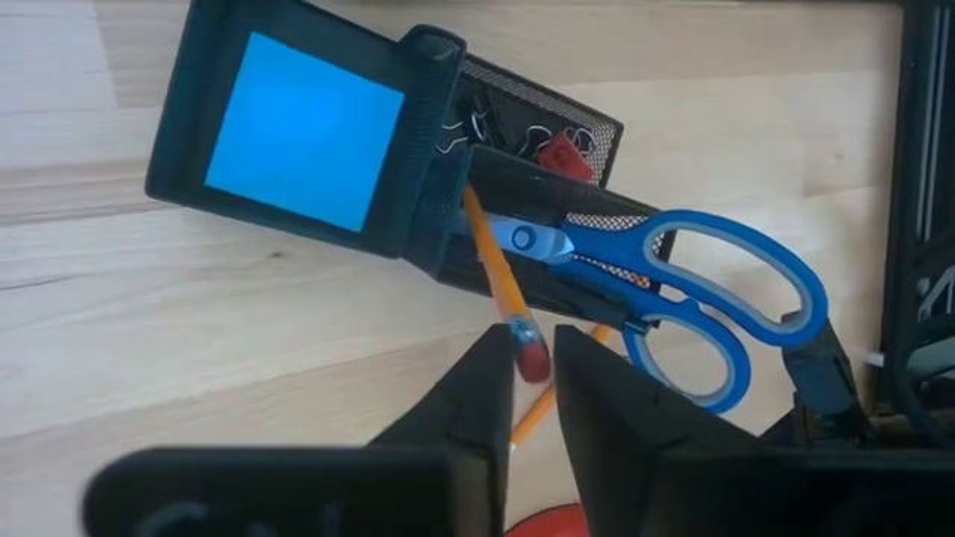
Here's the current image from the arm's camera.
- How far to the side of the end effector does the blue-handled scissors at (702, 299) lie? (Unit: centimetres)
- 7.4 cm right
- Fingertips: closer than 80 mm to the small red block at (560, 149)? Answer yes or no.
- no
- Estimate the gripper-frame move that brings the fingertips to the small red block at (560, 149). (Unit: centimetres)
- 3.6 cm right, 2.2 cm up and 19.2 cm forward
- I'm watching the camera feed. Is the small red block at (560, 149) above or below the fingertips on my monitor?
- above
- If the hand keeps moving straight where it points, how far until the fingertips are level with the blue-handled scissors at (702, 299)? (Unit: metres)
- 0.072 m
